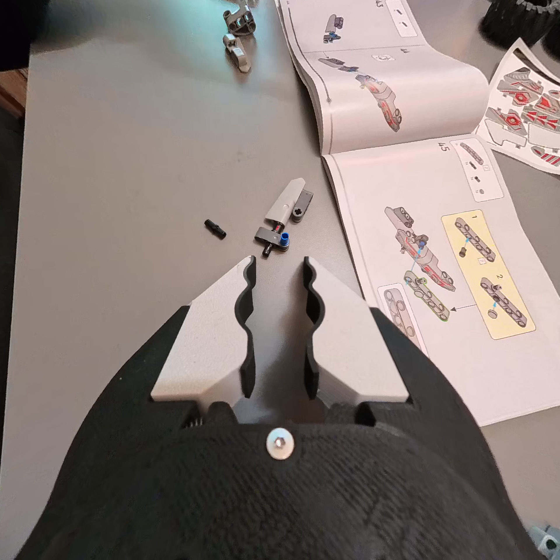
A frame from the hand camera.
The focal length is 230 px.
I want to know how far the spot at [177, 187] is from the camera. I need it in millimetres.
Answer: around 169 millimeters
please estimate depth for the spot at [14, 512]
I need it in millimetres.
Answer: around 115 millimeters
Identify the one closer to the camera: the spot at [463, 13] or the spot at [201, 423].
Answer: the spot at [201, 423]
